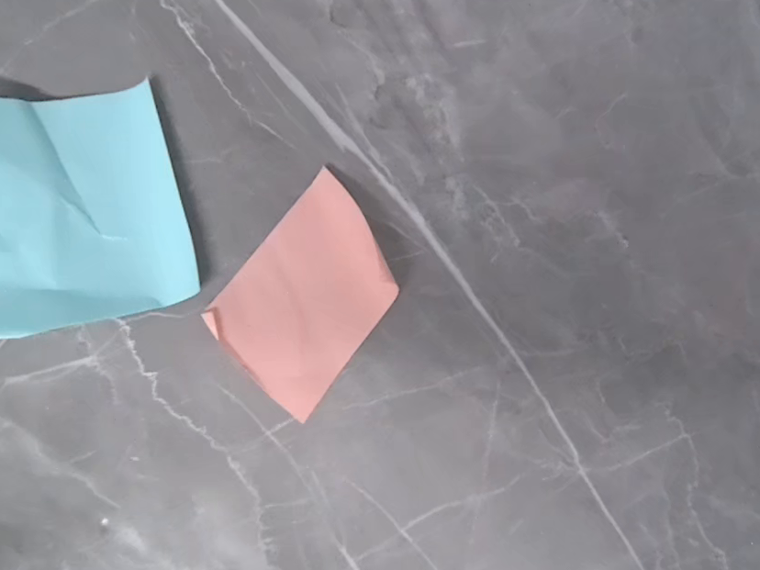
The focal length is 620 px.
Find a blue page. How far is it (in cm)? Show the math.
Pixel: (76, 246)
Endpoints: (40, 102), (95, 320)
Size in the image = √((95 - 40)² + (320 - 102)²) = 225 px
Actual size ≈ 7.8 cm
Distance from the camera = focal length × actual size / size in the image = 620 × 7.8 / 225 = 21.5 cm
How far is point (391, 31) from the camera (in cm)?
25.3
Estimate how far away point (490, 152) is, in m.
0.255
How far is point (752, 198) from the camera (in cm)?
27.4
